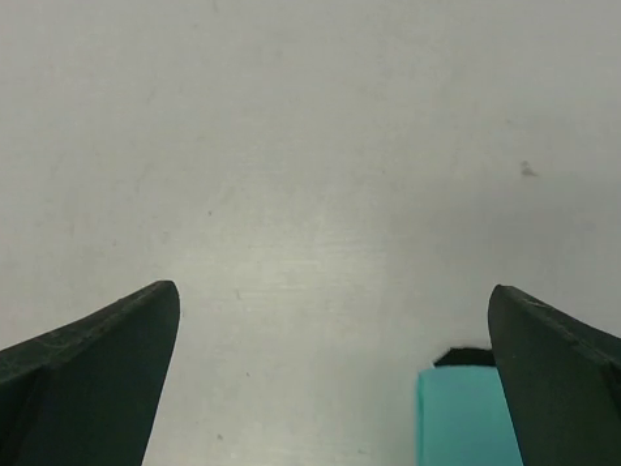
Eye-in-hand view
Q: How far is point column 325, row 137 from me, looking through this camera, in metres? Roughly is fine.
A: Estimated at 0.34 metres.
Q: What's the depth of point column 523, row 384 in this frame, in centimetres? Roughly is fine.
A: Roughly 12 centimetres.
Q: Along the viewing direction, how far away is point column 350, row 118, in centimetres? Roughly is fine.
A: Approximately 33 centimetres.
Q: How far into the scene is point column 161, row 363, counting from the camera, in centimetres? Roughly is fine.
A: About 14 centimetres.
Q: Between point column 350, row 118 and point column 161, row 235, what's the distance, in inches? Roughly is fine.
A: 6 inches
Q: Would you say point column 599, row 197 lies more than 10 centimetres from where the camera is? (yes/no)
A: yes
